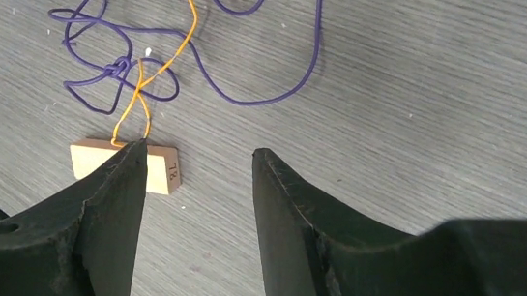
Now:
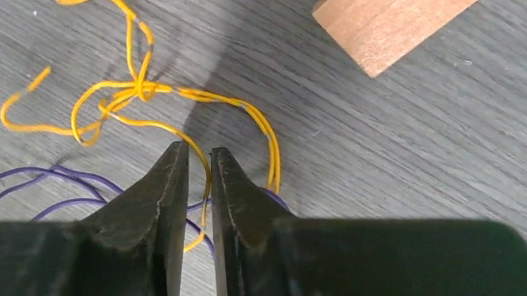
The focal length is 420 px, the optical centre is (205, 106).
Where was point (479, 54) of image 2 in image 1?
out of view
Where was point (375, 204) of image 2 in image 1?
out of view
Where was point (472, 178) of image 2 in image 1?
out of view
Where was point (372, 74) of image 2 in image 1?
out of view
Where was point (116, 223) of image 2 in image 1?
on the gripper
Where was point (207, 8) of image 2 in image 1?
out of view
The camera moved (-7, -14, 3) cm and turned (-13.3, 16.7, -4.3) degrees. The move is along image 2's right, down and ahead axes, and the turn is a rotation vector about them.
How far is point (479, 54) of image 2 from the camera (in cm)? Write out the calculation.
Match in image 1: out of view, so can't triangulate
Depth: about 11.9 cm
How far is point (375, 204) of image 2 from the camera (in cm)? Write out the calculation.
Match in image 1: out of view, so can't triangulate
Depth: about 14.8 cm
